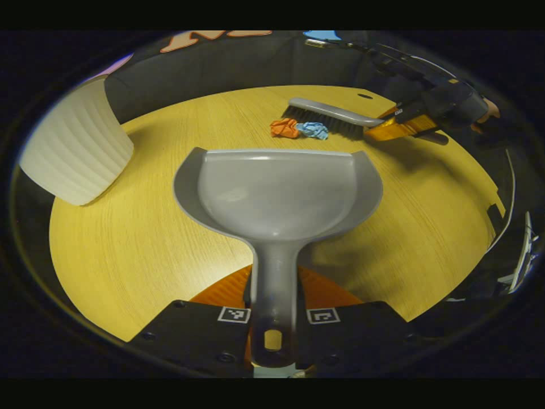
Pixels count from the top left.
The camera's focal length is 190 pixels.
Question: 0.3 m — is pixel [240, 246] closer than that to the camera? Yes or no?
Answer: yes

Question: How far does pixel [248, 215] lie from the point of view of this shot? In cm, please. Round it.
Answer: 18

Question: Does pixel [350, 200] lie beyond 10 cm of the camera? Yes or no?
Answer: yes

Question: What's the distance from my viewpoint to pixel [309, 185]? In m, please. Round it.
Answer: 0.19

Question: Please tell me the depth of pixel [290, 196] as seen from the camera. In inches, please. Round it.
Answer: 7

